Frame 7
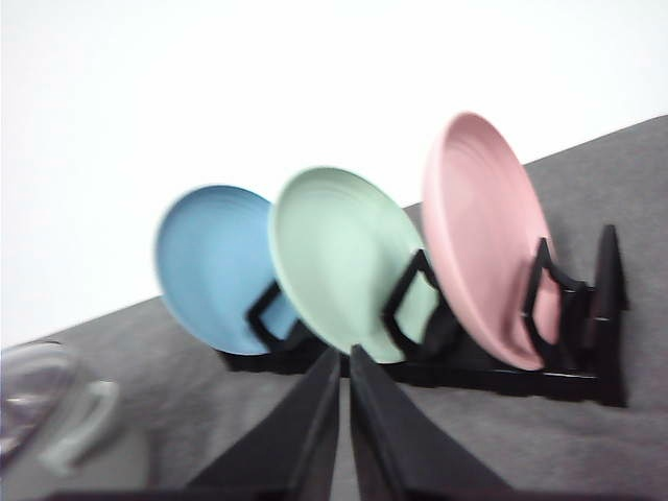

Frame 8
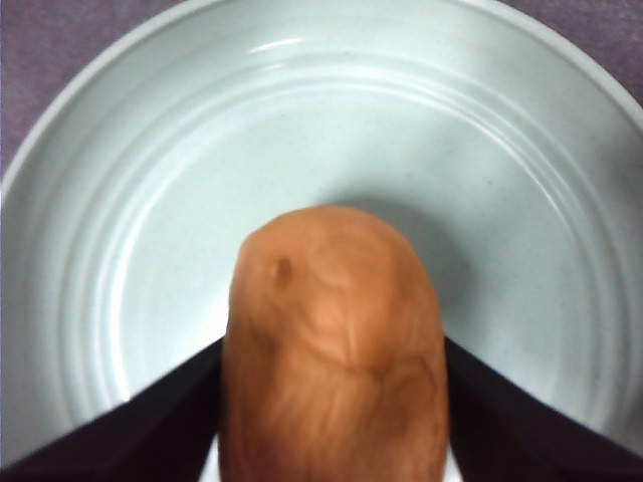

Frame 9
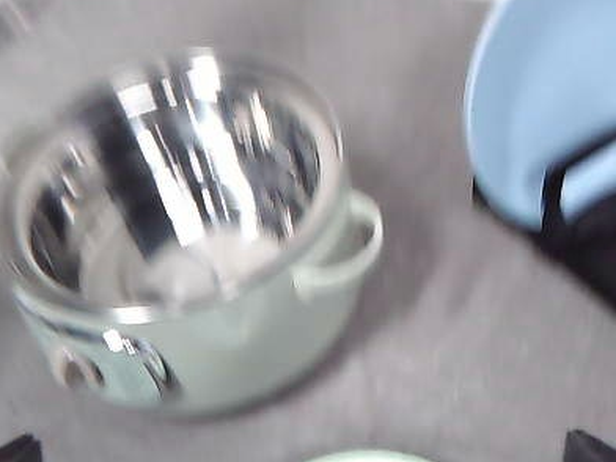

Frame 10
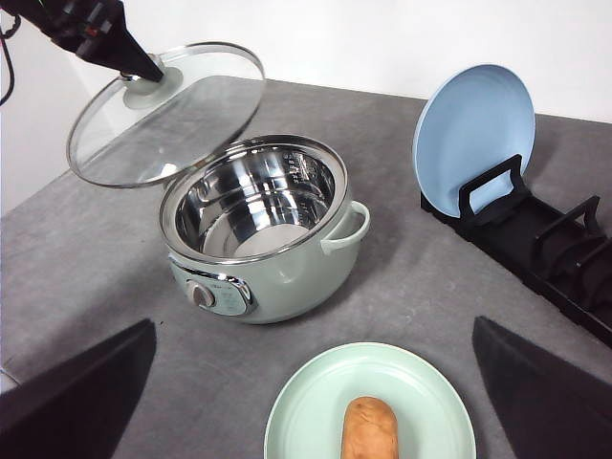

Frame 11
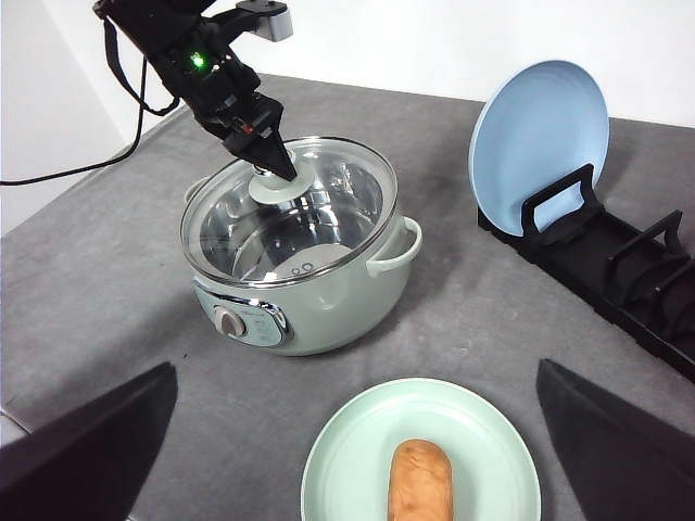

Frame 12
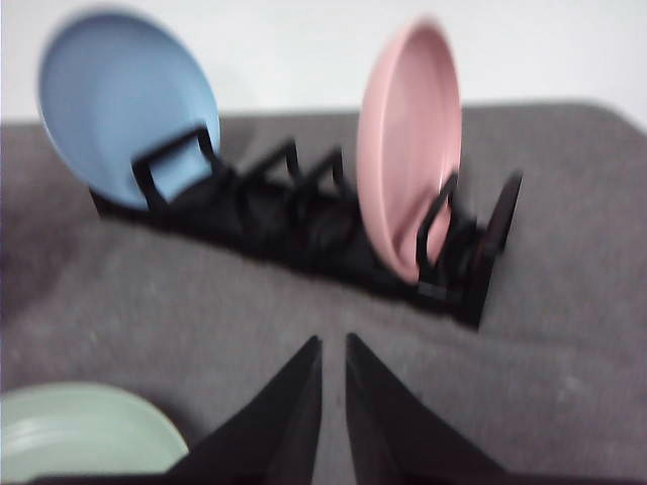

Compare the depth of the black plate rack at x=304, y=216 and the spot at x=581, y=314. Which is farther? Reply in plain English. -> The more distant is the black plate rack at x=304, y=216.
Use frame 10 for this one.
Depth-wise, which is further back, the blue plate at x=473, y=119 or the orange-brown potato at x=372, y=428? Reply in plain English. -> The blue plate is deeper.
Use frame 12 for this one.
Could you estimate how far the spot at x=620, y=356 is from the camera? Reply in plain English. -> Somewhere near 32.7 cm.
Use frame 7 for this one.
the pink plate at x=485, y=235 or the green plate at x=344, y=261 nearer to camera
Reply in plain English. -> Pretty sure it's the pink plate.
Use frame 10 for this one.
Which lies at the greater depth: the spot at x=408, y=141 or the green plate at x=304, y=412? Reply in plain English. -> It would be the spot at x=408, y=141.
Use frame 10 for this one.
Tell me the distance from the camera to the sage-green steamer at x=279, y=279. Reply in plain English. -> Maybe 47.6 cm.
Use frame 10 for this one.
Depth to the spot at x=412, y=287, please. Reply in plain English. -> I'd say 55.7 cm.
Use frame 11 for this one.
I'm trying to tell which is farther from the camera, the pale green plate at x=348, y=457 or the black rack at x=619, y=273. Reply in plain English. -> Probably the black rack.
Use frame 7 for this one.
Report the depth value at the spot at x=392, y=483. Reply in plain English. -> Looks like 6.7 cm.
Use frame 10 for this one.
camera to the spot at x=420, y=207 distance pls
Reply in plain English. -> I'd estimate 65.6 cm.
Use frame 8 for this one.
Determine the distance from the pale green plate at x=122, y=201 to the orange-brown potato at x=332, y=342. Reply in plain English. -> Straight line: 9.2 cm.
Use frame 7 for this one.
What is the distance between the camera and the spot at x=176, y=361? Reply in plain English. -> The camera is 61.7 cm from the spot at x=176, y=361.
